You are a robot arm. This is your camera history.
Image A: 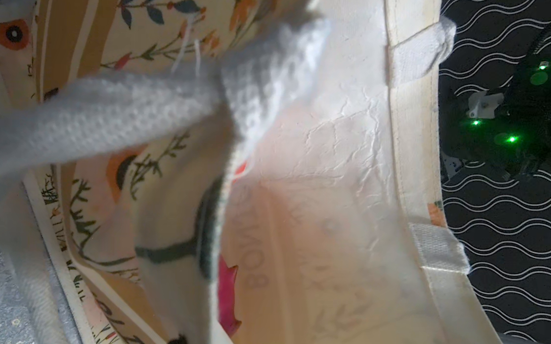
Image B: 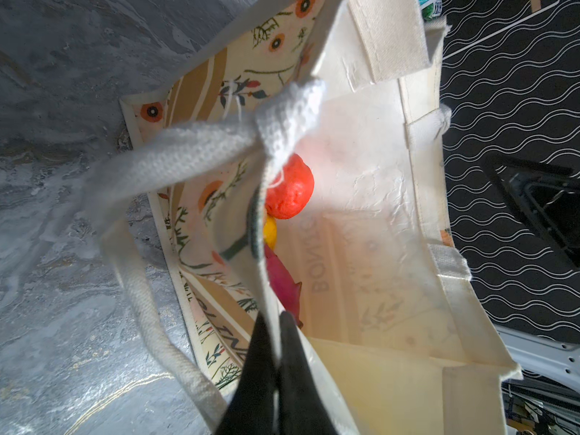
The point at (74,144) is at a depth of 24.8 cm.
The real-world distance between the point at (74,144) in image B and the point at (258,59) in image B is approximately 24.3 cm.
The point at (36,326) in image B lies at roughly 21.4 cm from the camera.
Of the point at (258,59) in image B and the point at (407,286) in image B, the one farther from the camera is the point at (407,286) in image B.
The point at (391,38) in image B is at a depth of 14.9 cm.
